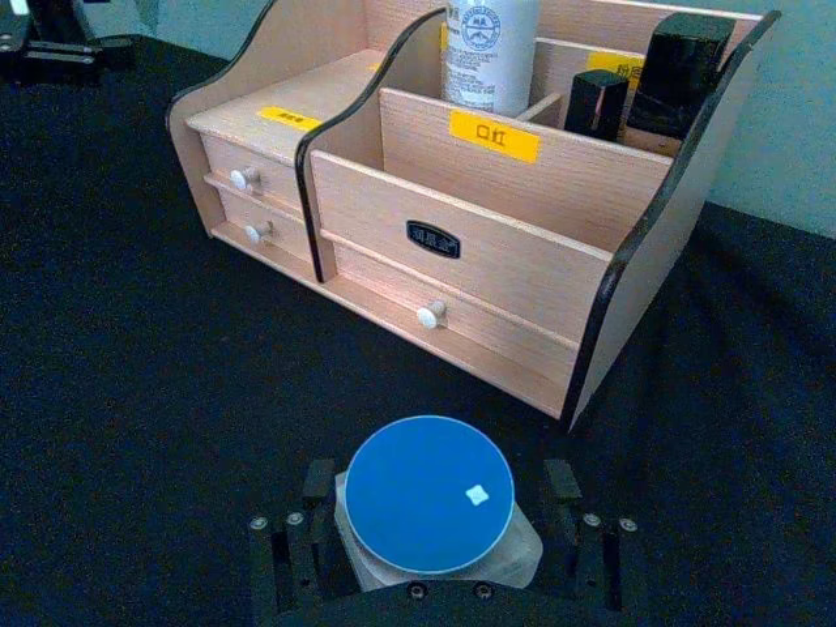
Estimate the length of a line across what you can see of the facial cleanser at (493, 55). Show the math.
Real size: about 4.2 cm
Edge pixels: (447, 52), (533, 59)
Size in pixels = sqrt((533 - 447)^2 + (59 - 52)^2) = 86 px
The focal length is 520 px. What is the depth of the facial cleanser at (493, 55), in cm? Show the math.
Distance = focal length * real size / size in pixels = 520 * 4.2 / 86 = 25.4 cm
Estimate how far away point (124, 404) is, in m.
0.26
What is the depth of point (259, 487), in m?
0.23
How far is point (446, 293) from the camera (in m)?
0.26
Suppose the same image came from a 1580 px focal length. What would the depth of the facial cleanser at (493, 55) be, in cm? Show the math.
Distance = focal length * real size / size in pixels = 1580 * 4.2 / 86 = 77.2 cm
